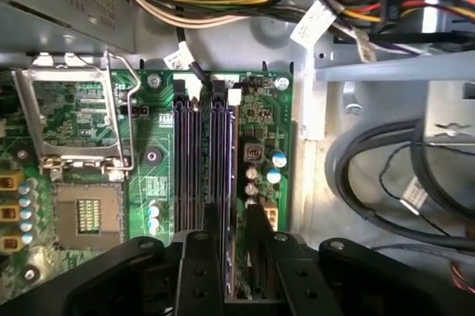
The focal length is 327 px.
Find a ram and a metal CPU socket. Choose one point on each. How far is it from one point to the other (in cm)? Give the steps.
Ram: pixel (233, 163), depth: about 18.0 cm
Metal CPU socket: pixel (88, 212), depth: about 19.2 cm
Offset across the image: about 9.1 cm
Depth offset = 19.2 - 18.0 = 1.2 cm
Straight-line distance = sqrt(offset across the image^2 + depth offset^2) = sqrt(9.1^2 + 1.2^2) = 9.2 cm
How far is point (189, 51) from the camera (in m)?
0.190
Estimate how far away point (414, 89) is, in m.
0.200
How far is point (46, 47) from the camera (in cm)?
14.5
